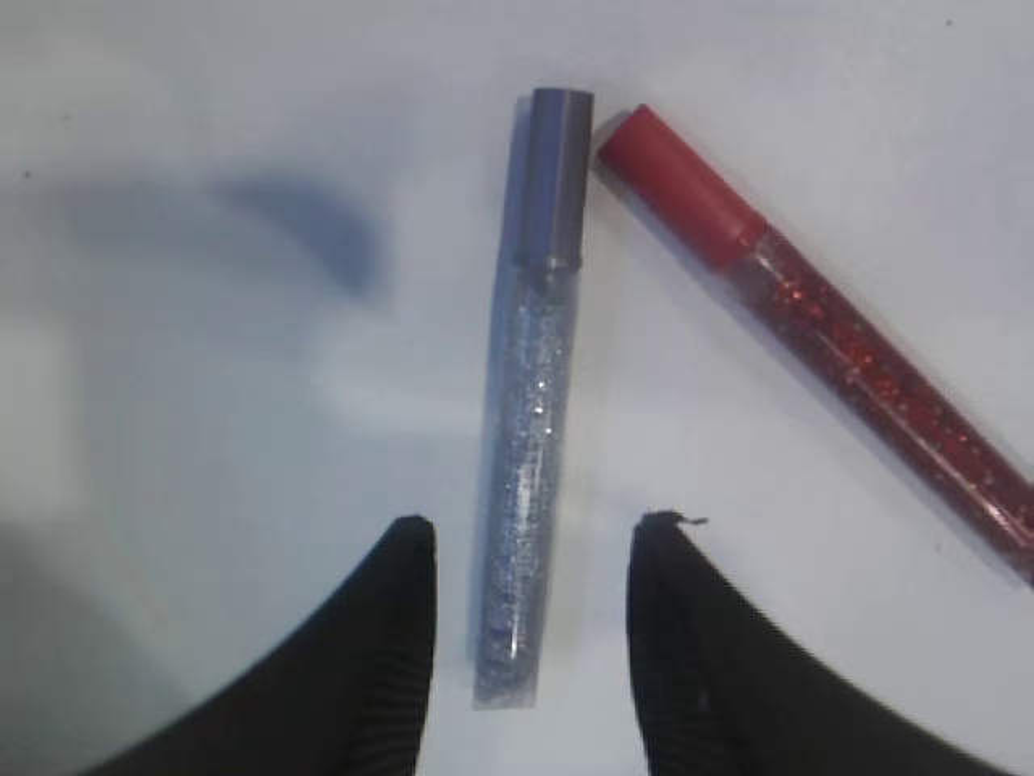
> real length of the silver glitter glue tube at (532, 406)?
I'd put the silver glitter glue tube at (532, 406) at 0.136 m.
> The silver glitter glue tube at (532, 406) width?
It's about 0.017 m across.
